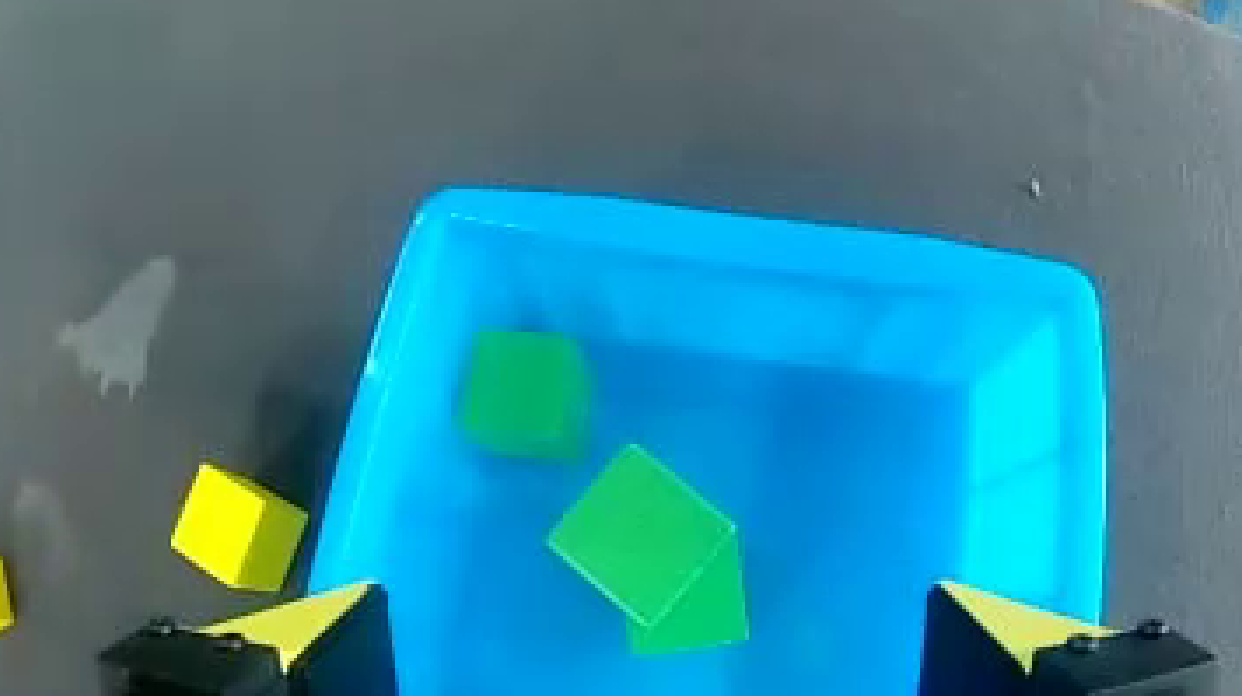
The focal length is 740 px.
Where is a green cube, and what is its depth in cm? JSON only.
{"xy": [641, 536], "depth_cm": 14.9}
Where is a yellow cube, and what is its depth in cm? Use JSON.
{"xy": [236, 533], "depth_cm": 18.8}
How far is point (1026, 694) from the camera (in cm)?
7.7
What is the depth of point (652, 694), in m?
0.192
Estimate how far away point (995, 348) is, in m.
0.189
